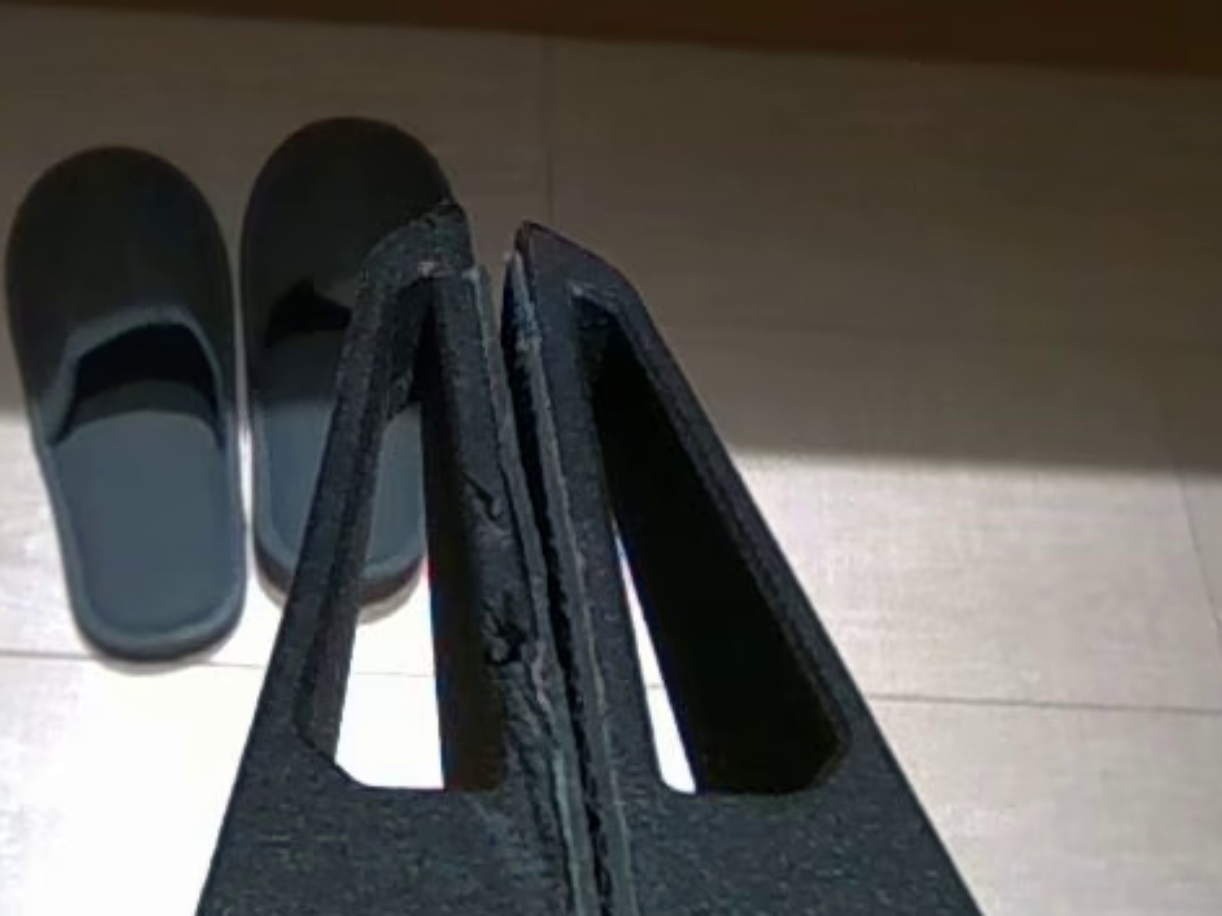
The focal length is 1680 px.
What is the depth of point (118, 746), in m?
0.722
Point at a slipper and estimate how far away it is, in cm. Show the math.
Pixel: (118, 253)
Opposite edges: (29, 414), (238, 394)
Apparent size = √((238 − 29)² + (414 − 394)²) = 210 px
Physical size ≈ 9.9 cm
Depth = focal length × physical size ÷ apparent size = 1680 × 9.9 ÷ 210 = 79.2 cm
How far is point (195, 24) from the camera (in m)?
0.941
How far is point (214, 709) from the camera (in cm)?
73.1
